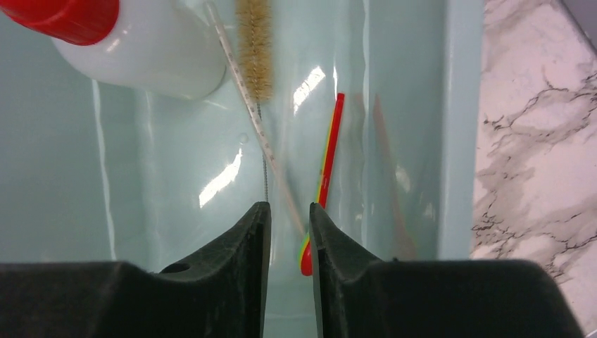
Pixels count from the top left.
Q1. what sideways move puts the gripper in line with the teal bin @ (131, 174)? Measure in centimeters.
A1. 12.4 cm to the left

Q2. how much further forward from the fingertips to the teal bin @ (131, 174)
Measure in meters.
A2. 0.066 m

